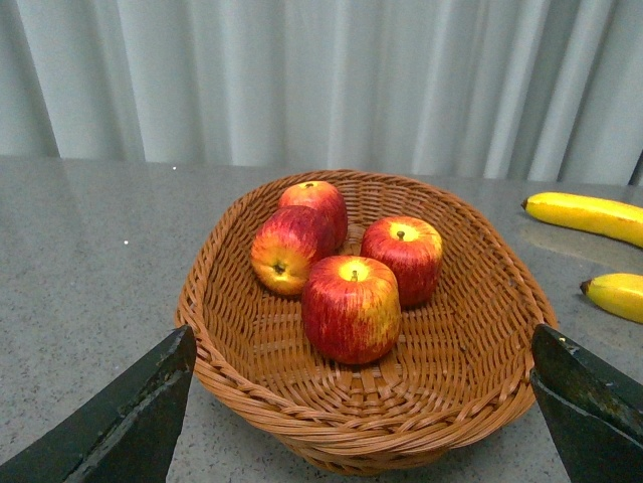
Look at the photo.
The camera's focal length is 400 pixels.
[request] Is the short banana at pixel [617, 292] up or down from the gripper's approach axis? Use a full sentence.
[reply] In the gripper's own frame, the vertical direction toward the short banana at pixel [617, 292] is down.
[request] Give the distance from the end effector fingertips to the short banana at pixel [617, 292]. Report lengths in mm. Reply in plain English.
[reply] Straight-line range from the fingertips to the short banana at pixel [617, 292]: 346 millimeters.
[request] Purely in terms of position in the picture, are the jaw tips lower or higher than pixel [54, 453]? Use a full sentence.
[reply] In the picture, the jaw tips appear higher than pixel [54, 453].
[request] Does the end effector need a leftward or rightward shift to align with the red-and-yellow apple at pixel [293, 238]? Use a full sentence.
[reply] With respect to the fingers, the red-and-yellow apple at pixel [293, 238] is located on the left.
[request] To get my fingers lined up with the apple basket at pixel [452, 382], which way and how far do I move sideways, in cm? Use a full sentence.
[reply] Lining my fingers up with the apple basket at pixel [452, 382] takes a sideways move of 7.8 centimeters right.
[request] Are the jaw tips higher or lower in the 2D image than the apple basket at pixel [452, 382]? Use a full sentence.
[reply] In the 2D image, the jaw tips appear higher than the apple basket at pixel [452, 382].
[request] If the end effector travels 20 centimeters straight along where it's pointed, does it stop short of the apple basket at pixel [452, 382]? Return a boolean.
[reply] false
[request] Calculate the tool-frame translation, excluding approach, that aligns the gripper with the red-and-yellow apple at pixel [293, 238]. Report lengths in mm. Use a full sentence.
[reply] Aligning the claw with the red-and-yellow apple at pixel [293, 238] in the gripper frame takes 29 millimeters left and 79 millimeters down.
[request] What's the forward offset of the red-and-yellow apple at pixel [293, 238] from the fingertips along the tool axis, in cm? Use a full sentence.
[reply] The approach depth from the fingertips to the red-and-yellow apple at pixel [293, 238] is about 19.3 centimeters.
